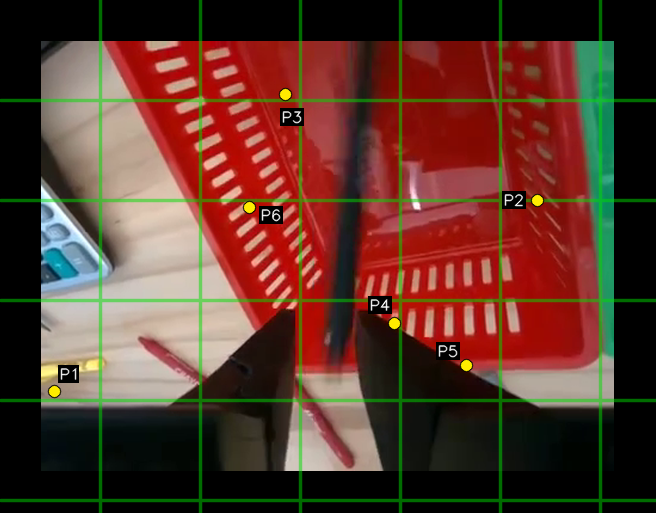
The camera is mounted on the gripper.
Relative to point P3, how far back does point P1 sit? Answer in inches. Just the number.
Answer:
8.8
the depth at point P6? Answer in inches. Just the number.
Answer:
6.1
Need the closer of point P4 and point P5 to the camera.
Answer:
point P5
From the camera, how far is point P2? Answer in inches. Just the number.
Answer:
5.3
